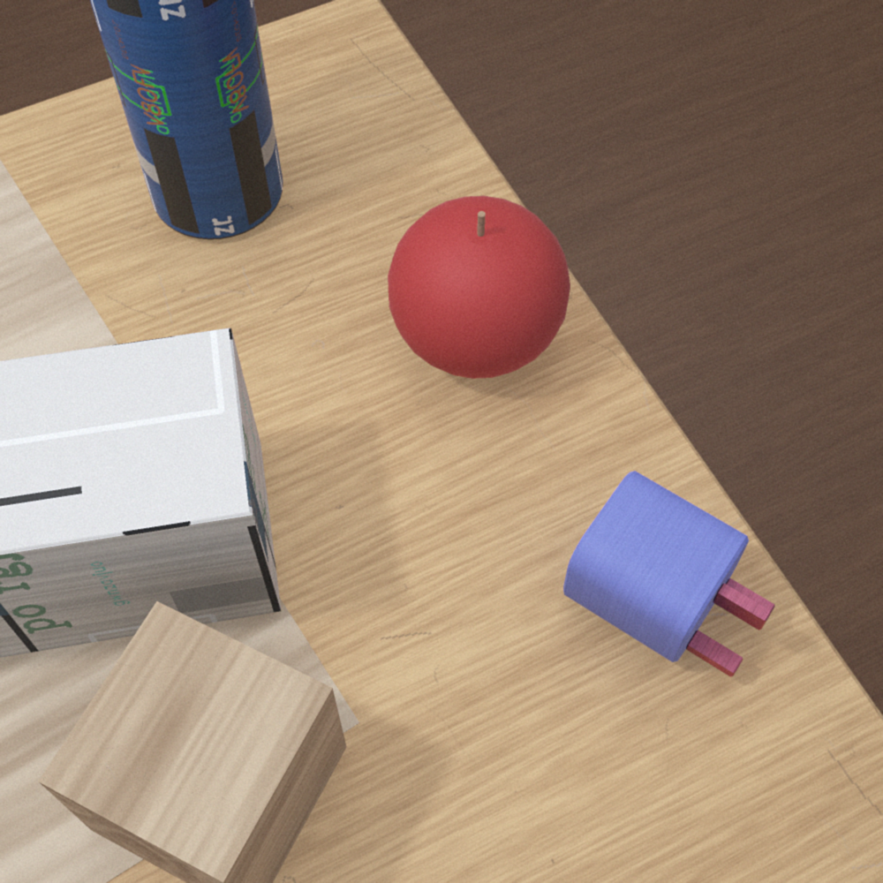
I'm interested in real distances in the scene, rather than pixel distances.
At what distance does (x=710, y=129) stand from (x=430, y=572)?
140.2 centimetres

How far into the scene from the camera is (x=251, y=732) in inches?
13.22

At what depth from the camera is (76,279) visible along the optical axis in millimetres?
483

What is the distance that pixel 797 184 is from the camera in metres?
1.642

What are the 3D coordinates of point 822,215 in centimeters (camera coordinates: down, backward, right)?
(-29.3, -161.5, 49.6)

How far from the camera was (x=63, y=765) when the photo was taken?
33.1cm

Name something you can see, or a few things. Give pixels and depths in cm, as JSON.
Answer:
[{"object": "charger", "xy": [662, 572], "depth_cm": 38.0}]

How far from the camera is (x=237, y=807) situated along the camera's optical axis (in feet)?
1.069

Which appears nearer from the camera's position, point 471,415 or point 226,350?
point 226,350

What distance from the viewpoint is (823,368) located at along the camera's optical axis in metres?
1.497

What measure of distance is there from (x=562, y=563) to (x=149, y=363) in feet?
0.502

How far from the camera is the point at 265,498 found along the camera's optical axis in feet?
1.385

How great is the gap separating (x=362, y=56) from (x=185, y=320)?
15.4 cm

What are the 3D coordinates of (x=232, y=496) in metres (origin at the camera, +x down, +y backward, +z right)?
(0.016, -0.353, -0.059)

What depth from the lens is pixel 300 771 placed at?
0.346 metres

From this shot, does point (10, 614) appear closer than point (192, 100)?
Yes

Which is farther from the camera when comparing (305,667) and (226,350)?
(305,667)

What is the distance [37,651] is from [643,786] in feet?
0.655
